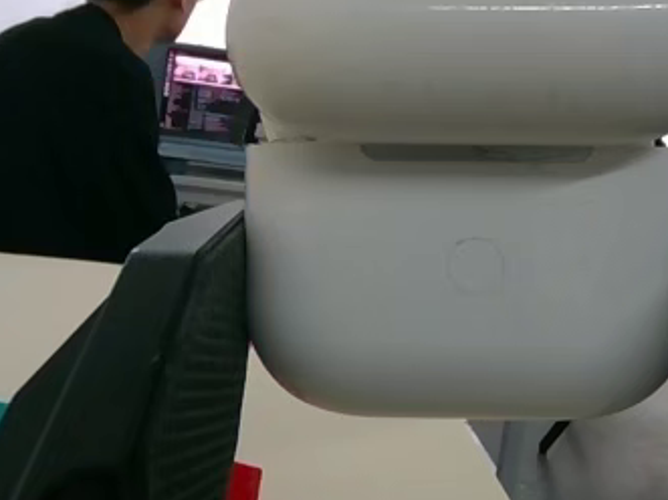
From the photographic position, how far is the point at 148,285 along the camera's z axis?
78 millimetres

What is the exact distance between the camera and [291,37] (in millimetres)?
78

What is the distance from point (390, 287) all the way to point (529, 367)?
17mm

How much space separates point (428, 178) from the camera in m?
0.086

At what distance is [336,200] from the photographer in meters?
0.088

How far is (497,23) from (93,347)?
47 mm

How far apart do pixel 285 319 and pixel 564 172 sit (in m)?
0.034

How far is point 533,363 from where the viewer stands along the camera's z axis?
85 mm

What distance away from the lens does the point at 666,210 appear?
0.274 ft

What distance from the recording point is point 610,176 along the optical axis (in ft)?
0.271

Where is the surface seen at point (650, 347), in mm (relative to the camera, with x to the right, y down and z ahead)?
(34, 11, 84)

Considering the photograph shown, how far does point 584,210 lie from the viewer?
83 mm

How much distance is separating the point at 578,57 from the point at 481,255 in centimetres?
2.4

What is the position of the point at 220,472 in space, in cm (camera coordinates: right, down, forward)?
(-1.1, 2.3, 8.5)

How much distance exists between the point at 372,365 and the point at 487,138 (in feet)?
0.091

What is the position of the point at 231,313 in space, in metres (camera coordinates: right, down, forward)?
(-0.011, 0.007, 0.088)

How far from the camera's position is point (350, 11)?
0.249 feet

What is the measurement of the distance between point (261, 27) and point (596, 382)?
0.051 metres
